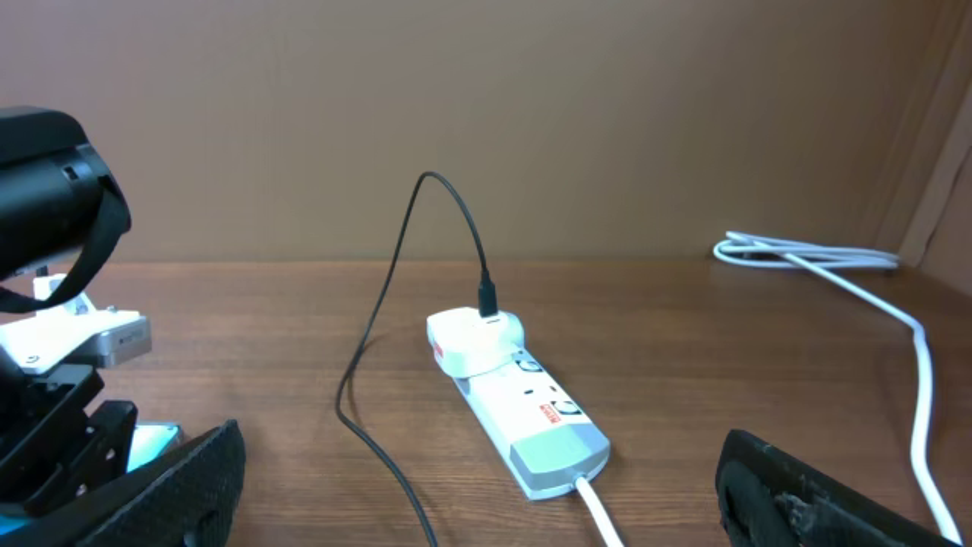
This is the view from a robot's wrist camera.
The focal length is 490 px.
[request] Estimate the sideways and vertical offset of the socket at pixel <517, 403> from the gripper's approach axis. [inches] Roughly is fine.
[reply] 1in to the right / 6in down.
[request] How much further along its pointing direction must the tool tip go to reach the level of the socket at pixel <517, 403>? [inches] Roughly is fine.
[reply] ~8in.
